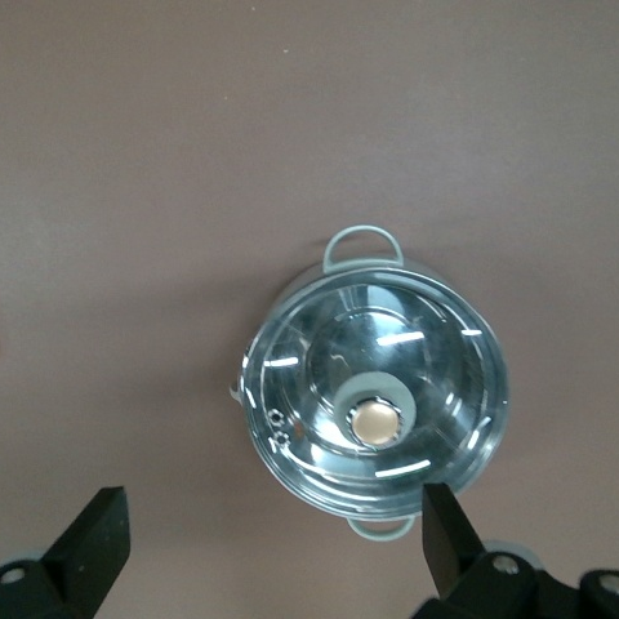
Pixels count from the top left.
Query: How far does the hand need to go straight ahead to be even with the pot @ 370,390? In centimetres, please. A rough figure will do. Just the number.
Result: 24
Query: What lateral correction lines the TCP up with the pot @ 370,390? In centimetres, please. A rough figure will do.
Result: 6 to the right
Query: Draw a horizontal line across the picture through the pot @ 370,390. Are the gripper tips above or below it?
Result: below
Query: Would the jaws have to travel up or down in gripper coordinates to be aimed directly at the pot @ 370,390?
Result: down
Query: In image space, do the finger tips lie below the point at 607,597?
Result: no
